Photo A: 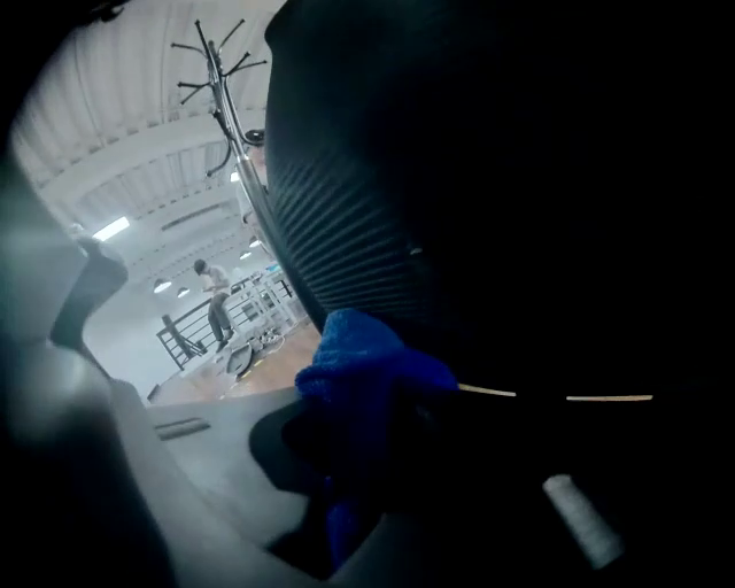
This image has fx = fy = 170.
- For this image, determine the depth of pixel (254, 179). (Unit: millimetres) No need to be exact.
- 344 millimetres
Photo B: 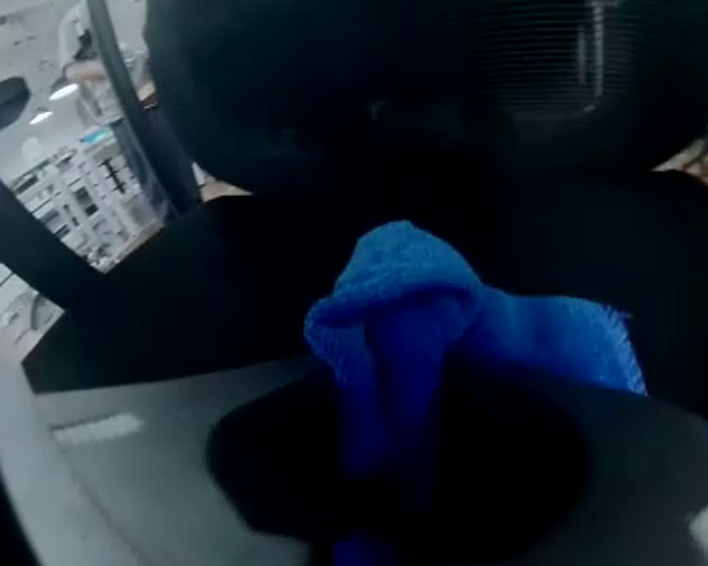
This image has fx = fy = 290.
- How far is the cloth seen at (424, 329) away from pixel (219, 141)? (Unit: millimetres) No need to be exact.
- 279 millimetres
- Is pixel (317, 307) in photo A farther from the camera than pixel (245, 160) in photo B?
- yes
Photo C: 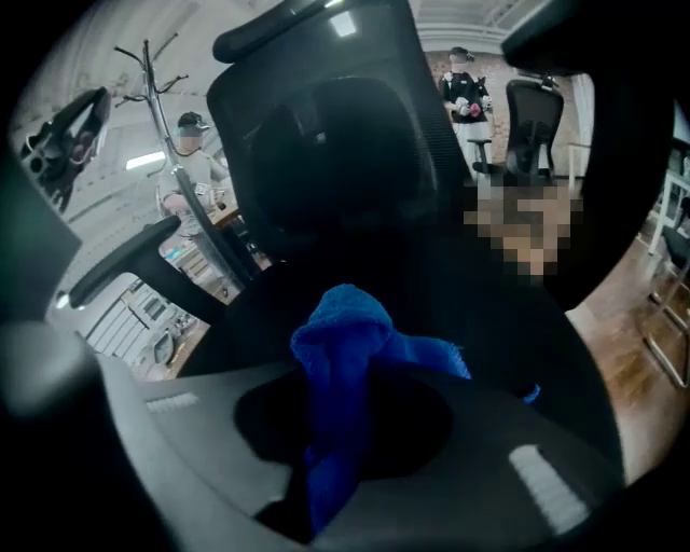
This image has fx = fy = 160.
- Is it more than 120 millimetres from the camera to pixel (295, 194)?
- yes
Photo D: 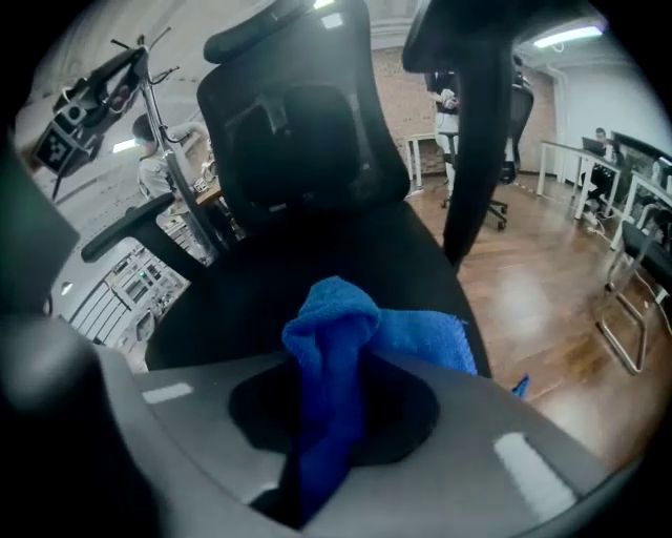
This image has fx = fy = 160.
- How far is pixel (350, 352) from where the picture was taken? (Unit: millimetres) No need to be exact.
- 83 millimetres
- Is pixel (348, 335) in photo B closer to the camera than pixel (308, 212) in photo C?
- yes
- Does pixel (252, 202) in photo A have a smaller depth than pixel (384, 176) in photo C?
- no
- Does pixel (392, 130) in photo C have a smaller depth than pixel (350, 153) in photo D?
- yes
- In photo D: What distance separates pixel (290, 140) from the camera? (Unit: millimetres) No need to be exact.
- 267 millimetres
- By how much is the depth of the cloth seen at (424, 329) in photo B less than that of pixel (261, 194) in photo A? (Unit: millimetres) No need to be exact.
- 266 millimetres
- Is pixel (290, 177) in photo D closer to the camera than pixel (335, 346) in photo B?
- no
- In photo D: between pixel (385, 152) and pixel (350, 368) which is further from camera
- pixel (385, 152)
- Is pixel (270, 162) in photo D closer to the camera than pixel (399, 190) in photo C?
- no
